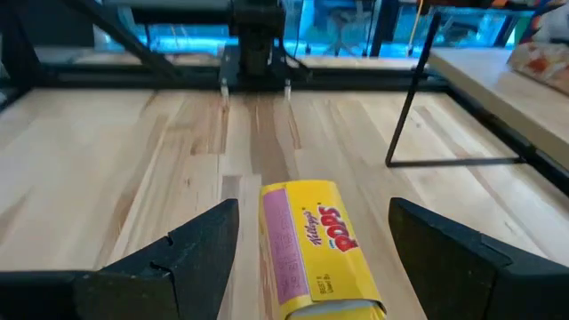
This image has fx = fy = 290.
[request] Judge whether the spot at pixel (x=6, y=75) lies more than 8in away from the camera.
A. Yes
B. No
[reply] A.
[request] Camera-to-spot at pixel (x=90, y=78) range?
A. 19in
B. 34in
C. 10in
D. 6in
[reply] A.
[request] Depth-wise, how much farther is the spot at pixel (x=275, y=65) than the spot at pixel (x=431, y=162)?
A. 6in
B. 2in
C. 3in
D. 10in
[reply] A.
